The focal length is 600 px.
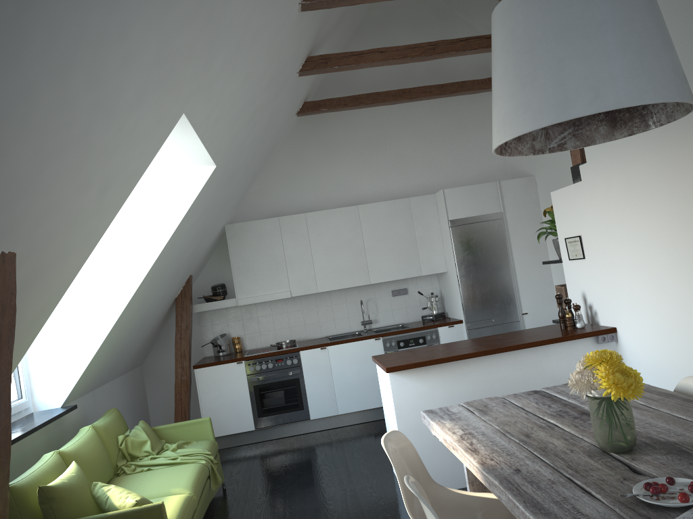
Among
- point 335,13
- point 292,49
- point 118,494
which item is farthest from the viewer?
point 335,13

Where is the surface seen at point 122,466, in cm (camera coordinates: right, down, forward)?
(-160, 149, 430)

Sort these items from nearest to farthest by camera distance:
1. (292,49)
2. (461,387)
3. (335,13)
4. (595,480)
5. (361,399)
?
(595,480), (461,387), (292,49), (335,13), (361,399)

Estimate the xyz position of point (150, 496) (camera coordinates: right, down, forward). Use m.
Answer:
(-1.20, 1.45, 3.68)

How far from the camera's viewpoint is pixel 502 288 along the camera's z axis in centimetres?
657

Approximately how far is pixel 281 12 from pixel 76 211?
6.54ft

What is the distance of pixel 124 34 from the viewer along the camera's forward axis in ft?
7.06

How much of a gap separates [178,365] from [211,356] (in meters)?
0.65

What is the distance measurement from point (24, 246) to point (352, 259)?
15.0 feet

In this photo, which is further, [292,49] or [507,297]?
[507,297]

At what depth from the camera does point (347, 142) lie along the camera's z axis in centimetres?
727

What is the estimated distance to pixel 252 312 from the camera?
707 centimetres

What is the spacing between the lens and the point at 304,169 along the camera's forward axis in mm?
7211

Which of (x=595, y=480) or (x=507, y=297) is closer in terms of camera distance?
(x=595, y=480)

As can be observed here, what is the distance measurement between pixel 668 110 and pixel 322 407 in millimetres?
4850

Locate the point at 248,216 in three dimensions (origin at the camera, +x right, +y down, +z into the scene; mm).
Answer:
(-1160, -510, 7122)

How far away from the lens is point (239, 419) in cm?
628

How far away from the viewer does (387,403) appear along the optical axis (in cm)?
446

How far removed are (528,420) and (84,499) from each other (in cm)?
228

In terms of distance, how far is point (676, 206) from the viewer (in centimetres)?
342

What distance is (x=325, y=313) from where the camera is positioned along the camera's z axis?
715cm

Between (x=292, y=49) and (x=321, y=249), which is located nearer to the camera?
(x=292, y=49)

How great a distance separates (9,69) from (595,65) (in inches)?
68.5
